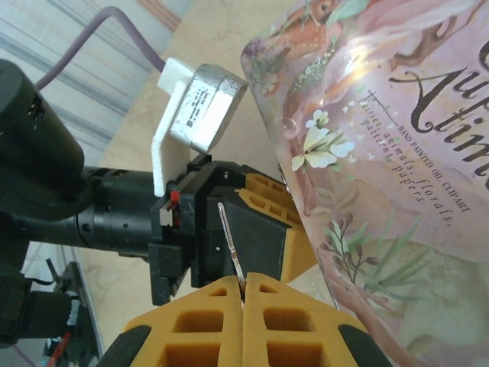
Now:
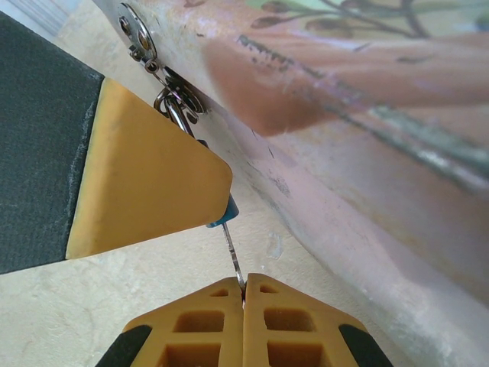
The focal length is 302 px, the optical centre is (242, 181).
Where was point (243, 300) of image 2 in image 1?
on the gripper
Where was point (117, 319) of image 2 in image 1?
hidden
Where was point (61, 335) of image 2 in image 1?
hidden
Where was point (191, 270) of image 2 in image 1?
hidden
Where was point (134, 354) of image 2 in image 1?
on the gripper
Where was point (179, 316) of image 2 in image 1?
on the gripper
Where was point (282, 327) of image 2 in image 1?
on the gripper
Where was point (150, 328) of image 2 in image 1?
on the gripper
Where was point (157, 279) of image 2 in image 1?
hidden
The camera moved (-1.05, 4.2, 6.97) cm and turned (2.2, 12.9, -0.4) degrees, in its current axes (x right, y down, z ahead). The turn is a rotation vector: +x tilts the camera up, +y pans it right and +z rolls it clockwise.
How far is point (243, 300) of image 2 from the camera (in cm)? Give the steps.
In image 1: it moves with the camera, so can't triangulate
Depth ≈ 7.7 cm
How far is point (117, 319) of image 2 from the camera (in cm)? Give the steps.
In image 1: hidden, so can't triangulate
Depth ≈ 19.9 cm
